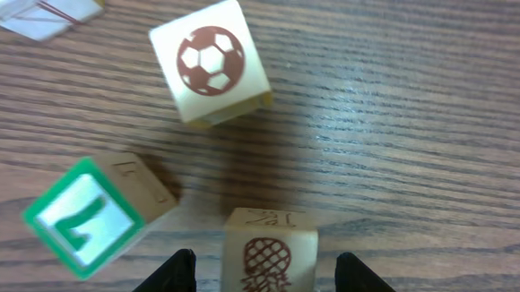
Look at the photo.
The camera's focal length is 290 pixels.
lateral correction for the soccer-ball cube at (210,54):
left
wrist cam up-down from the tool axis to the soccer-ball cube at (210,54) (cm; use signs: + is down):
-6.4
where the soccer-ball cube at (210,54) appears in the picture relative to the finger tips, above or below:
above
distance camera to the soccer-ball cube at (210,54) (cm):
8.9
